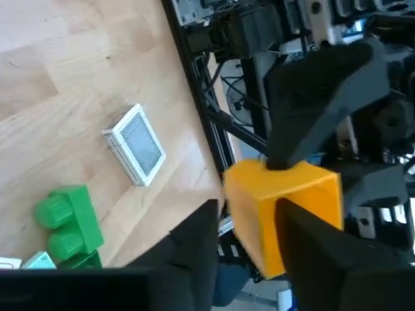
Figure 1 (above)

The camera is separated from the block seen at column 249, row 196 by 102 mm.
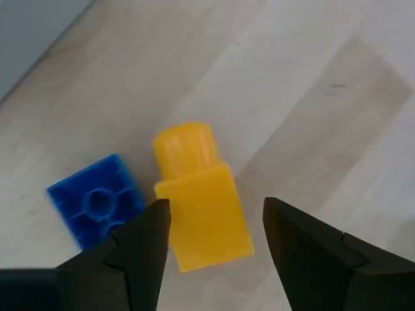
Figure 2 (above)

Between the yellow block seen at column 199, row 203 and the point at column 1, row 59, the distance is 93 mm.
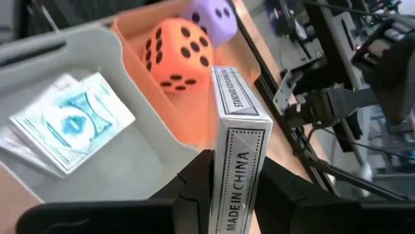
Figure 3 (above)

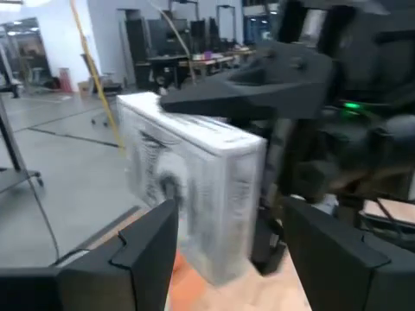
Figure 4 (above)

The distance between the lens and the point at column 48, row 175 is 2911 mm.
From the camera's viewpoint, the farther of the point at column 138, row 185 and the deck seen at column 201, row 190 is the point at column 138, row 185.
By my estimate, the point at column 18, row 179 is 2608 mm from the camera.
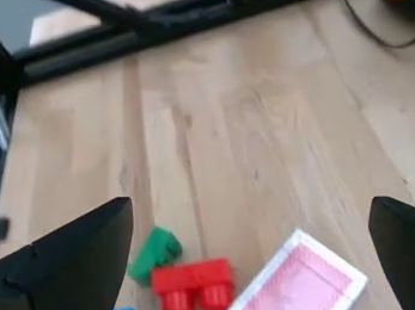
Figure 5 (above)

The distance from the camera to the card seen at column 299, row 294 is 293 mm.
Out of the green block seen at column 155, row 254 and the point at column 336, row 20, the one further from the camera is the point at column 336, row 20.
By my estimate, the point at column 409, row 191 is 337 mm from the camera.
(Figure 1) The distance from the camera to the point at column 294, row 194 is 97 mm.
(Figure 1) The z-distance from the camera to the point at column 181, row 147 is 501 mm.
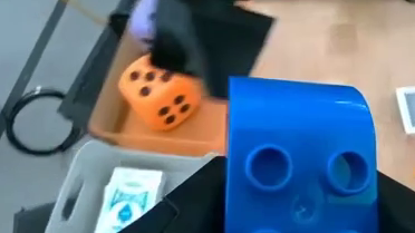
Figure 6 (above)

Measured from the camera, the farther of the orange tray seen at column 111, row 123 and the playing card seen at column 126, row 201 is the orange tray.
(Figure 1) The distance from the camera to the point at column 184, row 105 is 524 mm.
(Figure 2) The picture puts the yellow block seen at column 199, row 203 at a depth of 108 mm.
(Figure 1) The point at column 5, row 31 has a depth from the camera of 245 mm.
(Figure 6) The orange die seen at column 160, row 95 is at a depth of 475 mm.
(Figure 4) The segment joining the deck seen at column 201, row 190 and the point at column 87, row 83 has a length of 6447 mm.
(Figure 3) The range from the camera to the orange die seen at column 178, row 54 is 266 mm.
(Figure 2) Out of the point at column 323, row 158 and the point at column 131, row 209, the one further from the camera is the point at column 323, row 158.
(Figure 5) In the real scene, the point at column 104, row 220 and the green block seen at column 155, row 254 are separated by 250 mm, point to point.
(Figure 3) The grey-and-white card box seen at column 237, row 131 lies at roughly 73 mm from the camera.
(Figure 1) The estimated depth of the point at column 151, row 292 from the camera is 38 mm.
